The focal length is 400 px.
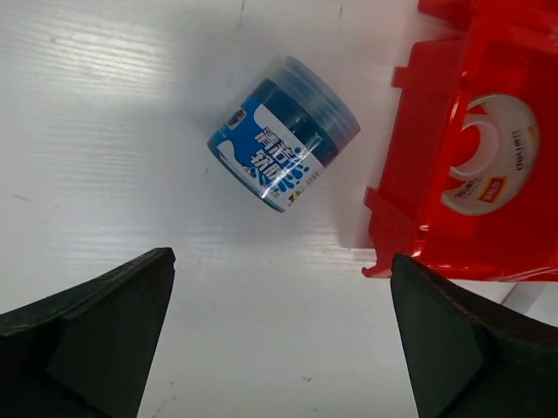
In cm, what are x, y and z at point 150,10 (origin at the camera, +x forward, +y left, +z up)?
(23.9, 7.5, 11.7)

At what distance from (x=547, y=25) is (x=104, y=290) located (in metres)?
0.249

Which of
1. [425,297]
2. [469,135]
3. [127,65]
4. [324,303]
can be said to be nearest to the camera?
[425,297]

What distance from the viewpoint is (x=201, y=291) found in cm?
30.7

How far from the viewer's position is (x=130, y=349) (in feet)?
0.376

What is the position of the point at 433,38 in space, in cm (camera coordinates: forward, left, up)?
(27.9, -10.9, 12.1)

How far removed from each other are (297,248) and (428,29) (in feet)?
0.605

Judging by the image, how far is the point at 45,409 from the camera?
77mm

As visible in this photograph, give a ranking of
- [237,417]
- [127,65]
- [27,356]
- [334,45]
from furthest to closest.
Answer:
[237,417] → [334,45] → [127,65] → [27,356]

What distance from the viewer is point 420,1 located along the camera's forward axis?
0.266 meters

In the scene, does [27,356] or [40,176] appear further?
[40,176]

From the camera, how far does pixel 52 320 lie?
8.2 cm

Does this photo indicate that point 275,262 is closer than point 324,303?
Yes

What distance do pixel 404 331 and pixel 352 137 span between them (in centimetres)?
13.9

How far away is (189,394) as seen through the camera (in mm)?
337

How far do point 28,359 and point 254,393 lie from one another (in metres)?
0.312

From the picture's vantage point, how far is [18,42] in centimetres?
23.1

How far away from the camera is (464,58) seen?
0.689 ft

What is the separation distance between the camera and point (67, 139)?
0.830 feet

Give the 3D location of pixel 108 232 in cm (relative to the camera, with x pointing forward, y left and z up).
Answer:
(27.8, 11.6, -1.7)

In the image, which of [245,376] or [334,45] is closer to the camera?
[334,45]

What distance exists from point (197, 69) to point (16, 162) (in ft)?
0.410

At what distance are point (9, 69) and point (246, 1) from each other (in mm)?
143
